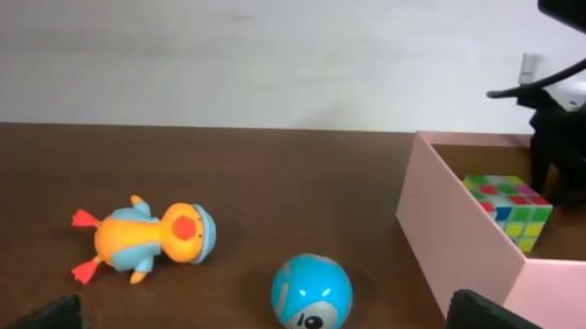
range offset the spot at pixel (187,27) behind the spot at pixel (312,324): 11.4in
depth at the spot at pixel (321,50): 22.6in
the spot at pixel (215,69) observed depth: 22.7in
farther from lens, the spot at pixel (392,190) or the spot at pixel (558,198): the spot at pixel (392,190)
